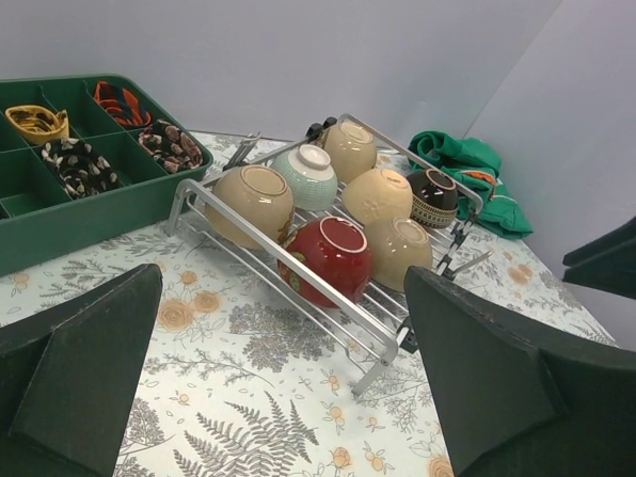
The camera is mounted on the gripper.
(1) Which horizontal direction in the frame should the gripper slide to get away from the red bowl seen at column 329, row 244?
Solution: Left.
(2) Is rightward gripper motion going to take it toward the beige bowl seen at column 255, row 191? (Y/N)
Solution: N.
